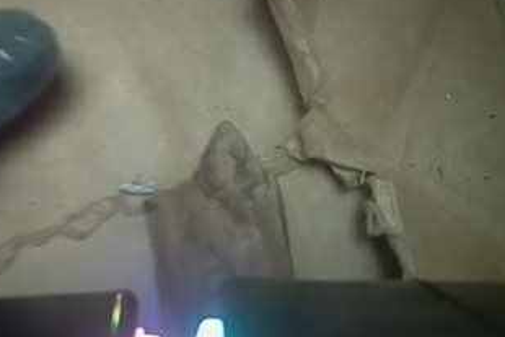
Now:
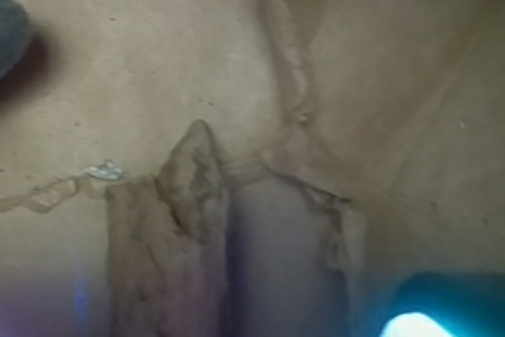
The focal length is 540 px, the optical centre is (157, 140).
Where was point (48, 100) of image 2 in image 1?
[70, 124]
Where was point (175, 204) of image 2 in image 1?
[223, 198]
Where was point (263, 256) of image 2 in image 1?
[304, 244]
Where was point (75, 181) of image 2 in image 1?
[111, 201]
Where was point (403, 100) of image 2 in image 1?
[396, 79]
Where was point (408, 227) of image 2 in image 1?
[425, 193]
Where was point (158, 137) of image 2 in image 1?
[185, 145]
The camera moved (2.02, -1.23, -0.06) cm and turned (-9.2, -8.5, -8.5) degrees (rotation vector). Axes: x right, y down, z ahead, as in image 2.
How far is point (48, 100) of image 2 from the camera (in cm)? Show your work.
In image 1: (70, 124)
Lens distortion: small
Without the rotation = (70, 124) rotated by (9.2, 8.5, 8.5) degrees = (160, 30)
Shift in x = 160 - 48 = 112 px
Pixels from centre = 160 - 157 = 3 px
Depth = (focal length * move right - pixels from centre * move ahead) / shift = (540 * 2.02 - 3 * (-0.06)) / 112 = (1090.8 - (-0.18)) / 112 = 1090.98 / 112 = 9.7 cm
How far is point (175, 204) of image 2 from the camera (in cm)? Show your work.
In image 1: (223, 198)
Lens distortion: small
Without the rotation = (223, 198) rotated by (9.2, 8.5, 8.5) degrees = (303, 127)
Shift in x = 303 - 175 = 128 px
Pixels from centre = 303 - 157 = 146 px
Depth = (focal length * move right - pixels from centre * move ahead) / shift = (540 * 2.02 - 146 * (-0.06)) / 128 = (1090.8 - (-8.76)) / 128 = 1099.56 / 128 = 8.6 cm
